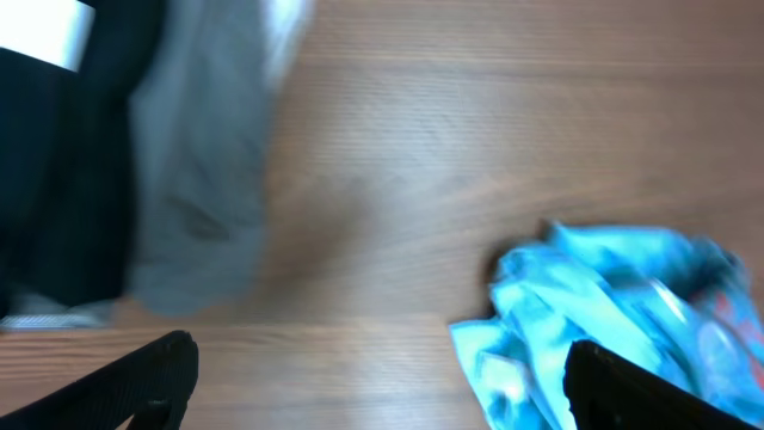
1. To slide the paper tag at 43,24 toward the centre of the photo, which side of it should I push, left or right?
left
2. If the hand sits mid-frame, which side of it, right or left, has less room to spare because of the grey garment at 203,99?
left
3. I want to add a text label beside the paper tag at 43,24 on its side facing the gripper. Should it go to the left or right of the paper tag at 43,24?
right
